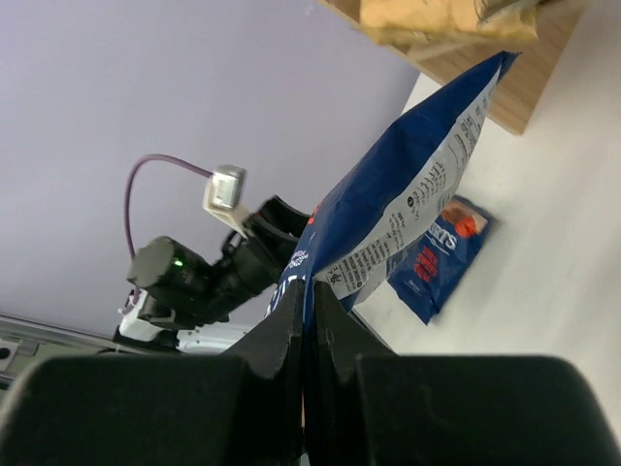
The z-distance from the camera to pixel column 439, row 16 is 320 mm.
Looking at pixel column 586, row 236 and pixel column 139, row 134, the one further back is pixel column 139, row 134.
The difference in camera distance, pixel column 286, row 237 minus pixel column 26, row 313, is -423 mm.
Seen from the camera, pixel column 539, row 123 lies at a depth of 512 mm.
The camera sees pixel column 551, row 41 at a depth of 508 mm.
